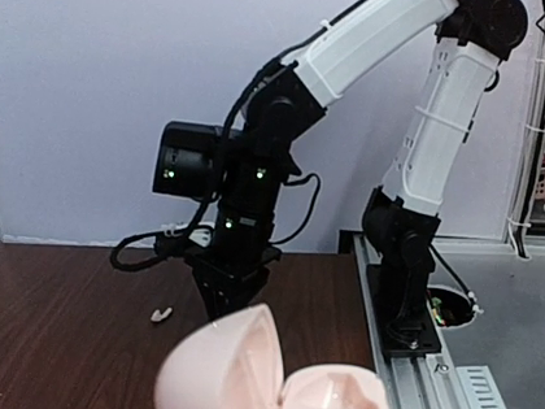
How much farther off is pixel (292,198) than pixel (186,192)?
12.4 inches
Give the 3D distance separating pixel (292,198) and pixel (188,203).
7.0 inches
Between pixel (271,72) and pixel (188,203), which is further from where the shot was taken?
pixel (188,203)
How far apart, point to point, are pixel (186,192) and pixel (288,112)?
4.8 inches
